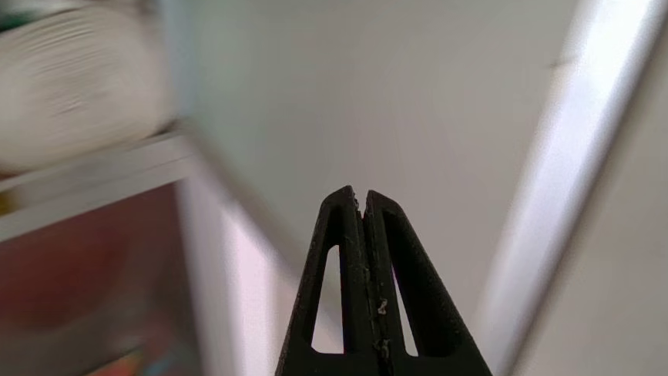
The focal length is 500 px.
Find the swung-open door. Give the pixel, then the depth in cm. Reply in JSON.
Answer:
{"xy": [362, 87], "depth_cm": 38.9}

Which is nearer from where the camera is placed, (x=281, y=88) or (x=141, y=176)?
(x=281, y=88)

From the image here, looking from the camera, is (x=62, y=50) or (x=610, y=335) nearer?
(x=610, y=335)

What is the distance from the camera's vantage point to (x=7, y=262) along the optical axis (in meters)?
0.66

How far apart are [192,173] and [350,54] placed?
0.47 meters

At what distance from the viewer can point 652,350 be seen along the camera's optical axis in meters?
0.42

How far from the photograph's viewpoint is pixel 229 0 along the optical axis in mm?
526

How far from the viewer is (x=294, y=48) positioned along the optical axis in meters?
0.45

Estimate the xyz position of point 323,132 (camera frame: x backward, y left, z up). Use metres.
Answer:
(-0.448, 0.011, 0.050)

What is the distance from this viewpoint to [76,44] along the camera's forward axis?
0.64m

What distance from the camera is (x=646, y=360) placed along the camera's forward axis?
42.9 cm

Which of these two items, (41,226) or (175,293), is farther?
(175,293)

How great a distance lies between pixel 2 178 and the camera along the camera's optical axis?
63.5 centimetres

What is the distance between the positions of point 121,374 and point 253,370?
0.808ft

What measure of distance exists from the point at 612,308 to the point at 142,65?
2.088 feet

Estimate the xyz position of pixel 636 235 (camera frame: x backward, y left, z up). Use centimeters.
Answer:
(-40.7, -24.1, -3.8)

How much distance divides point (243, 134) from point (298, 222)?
5.10 inches

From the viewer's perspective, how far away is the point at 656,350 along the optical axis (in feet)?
1.38

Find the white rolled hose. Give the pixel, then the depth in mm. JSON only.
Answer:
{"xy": [54, 87], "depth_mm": 646}
